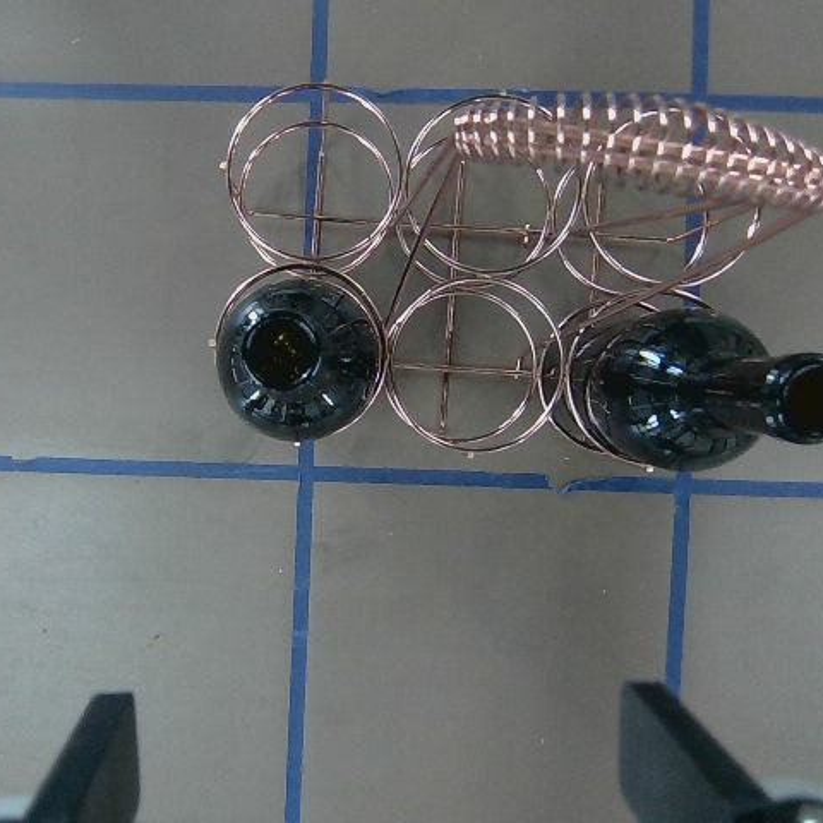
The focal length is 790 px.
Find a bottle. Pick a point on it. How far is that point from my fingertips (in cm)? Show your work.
Where the fingertips would meet: at (374, 703), depth ≈ 16.0 cm
Bottle: at (678, 390), depth ≈ 31.8 cm
Ahead = object depth - fingertip depth = 31.8 - 16.0 = 15.8 cm
Right of the fingertips ≈ 13.3 cm
Down from the fingertips ≈ -6.6 cm
Total distance = √(ahead² + right² + down²) = √(15.8² + 13.3² + (-6.6)²) = 21.7 cm
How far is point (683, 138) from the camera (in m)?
0.176
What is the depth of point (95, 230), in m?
0.506
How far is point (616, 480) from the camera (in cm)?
50.0
